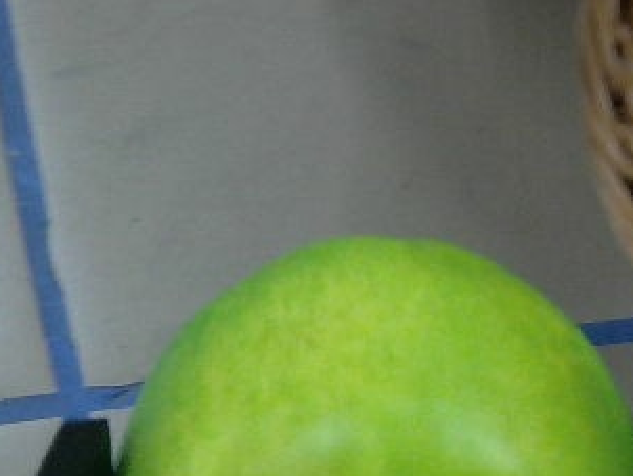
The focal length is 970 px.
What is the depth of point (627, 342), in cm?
34.7
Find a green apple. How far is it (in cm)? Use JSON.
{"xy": [382, 422], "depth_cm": 12.4}
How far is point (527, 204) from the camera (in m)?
0.328
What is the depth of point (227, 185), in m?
0.321
